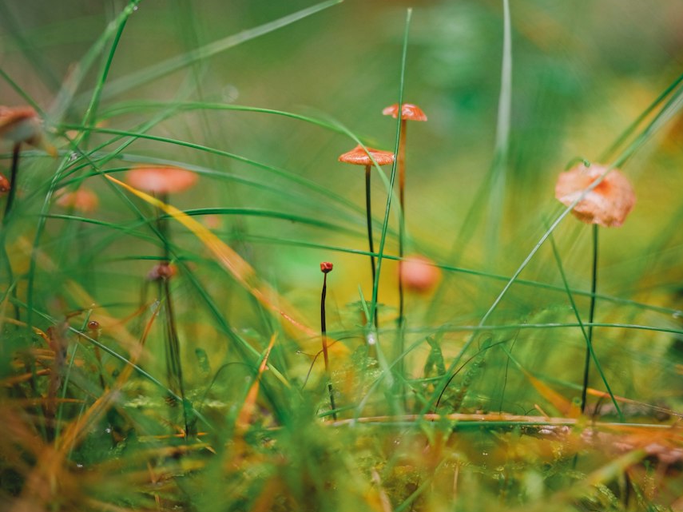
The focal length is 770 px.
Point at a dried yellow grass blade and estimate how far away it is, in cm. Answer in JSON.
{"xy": [222, 257], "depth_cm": 12.6}
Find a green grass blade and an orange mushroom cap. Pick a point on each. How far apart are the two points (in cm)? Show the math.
Green grass blade: pixel (502, 115), depth ~ 12.3 cm
Orange mushroom cap: pixel (597, 197), depth ~ 11.9 cm
Offset across the image ~ 1.9 cm
Depth offset = 12.3 - 11.9 = 0.4 cm
Total distance = sqrt(offset across the image**2 + depth offset**2) = sqrt(1.9**2 + 0.4**2) = 1.9 cm
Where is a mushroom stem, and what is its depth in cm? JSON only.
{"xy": [172, 327], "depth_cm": 11.5}
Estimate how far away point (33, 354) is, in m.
0.108
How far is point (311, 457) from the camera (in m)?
0.098
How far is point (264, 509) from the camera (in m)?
0.096
